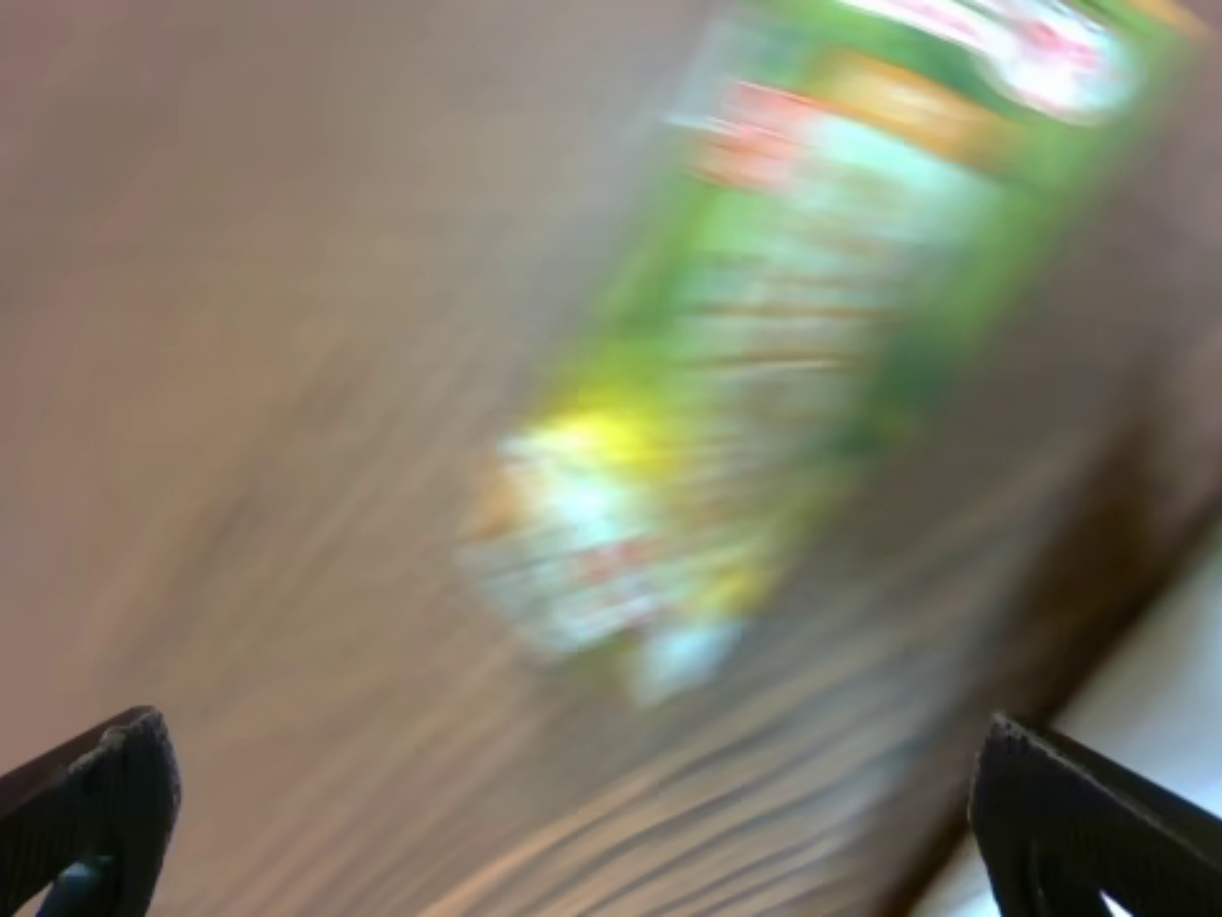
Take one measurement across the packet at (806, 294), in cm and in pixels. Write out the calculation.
True span ~ 7.6 cm
Edges: (658, 190), (943, 391)
Span in pixels = sqrt((943 - 658)**2 + (391 - 190)**2) = 349 px
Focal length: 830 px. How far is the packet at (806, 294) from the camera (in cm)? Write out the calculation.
Depth = focal length * true span / span in pixels = 830 * 7.6 / 349 = 18.1 cm
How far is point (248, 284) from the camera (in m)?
0.225
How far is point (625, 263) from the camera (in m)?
0.191
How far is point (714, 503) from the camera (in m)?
0.193
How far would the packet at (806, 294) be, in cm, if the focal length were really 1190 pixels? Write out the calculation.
Depth = focal length * true span / span in pixels = 1190 * 7.6 / 349 = 25.9 cm
